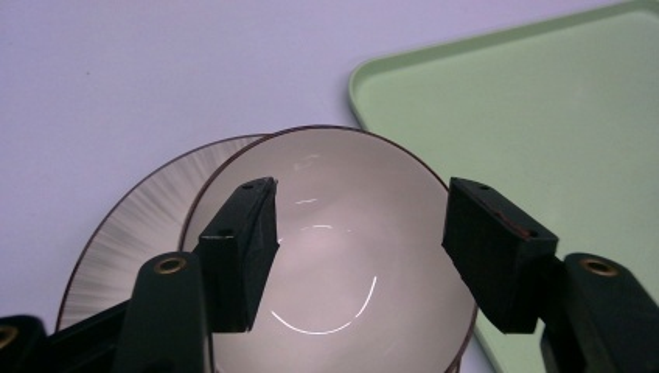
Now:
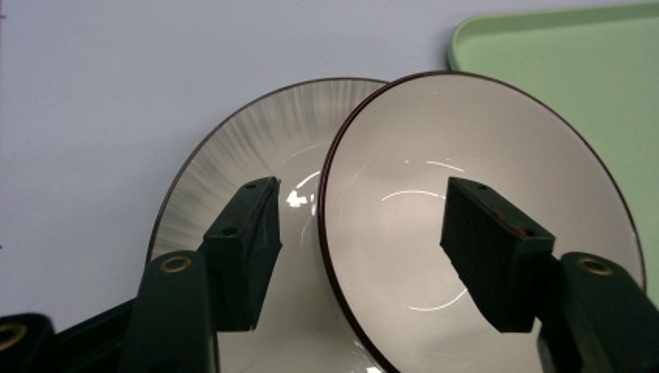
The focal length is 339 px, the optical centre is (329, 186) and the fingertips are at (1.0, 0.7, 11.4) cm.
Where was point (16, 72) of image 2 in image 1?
out of view
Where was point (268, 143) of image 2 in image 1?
[179, 204]
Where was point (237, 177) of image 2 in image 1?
[150, 237]
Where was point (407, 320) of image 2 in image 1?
[305, 350]
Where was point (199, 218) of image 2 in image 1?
[113, 280]
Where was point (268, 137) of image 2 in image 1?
[177, 198]
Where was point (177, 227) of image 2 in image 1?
[89, 292]
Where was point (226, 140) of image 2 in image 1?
[134, 208]
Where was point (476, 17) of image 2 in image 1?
[370, 60]
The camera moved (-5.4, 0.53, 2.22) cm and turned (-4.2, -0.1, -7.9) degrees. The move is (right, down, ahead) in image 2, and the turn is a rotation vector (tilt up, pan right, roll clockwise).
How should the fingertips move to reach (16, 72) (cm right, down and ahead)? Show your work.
Same point in image 1: out of view, so can't triangulate
Estimated depth ≈ 16.8 cm
Right of the camera ≈ -15.7 cm
Down from the camera ≈ -5.7 cm
Offset = (right, down, depth) − fingertips = (-15.7, -5.7, 16.8) − (1.0, 0.7, 11.4) = (-16.7, -6.4, 5.4) cm
Between the fingers? no
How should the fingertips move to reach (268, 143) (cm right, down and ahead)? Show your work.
Same point in image 1: (179, 204)
Lens distortion: small
Without the rotation = (179, 204) rotated by (4.2, 0.1, 7.9) degrees = (180, 158)
Parallax in x = 180 − 268 = -88 px
Pixels from centre = 180 − 329 = -149 px
Depth = (focal length × move right − pixels from centre × move ahead) / parallax = (339 × (-5.4) − (-149) × 2.22) / (-88) = (-1830.6 − (-330.78)) / (-88) = -1499.82 / (-88) = 17.0 cm
Right of the camera = (x − centre x) × depth / focal length = (268 − 329) × 17.0 / 339 = -3.1 cm
Down from the camera = (y − centre y) × depth / focal length = (143 − 186) × 17.0 / 339 = -2.2 cm
Offset = (right, down, depth) − fingertips = (-3.1, -2.2, 17.0) − (1.0, 0.7, 11.4) = (-4.1, -2.9, 5.6) cm
Between the fingers? no
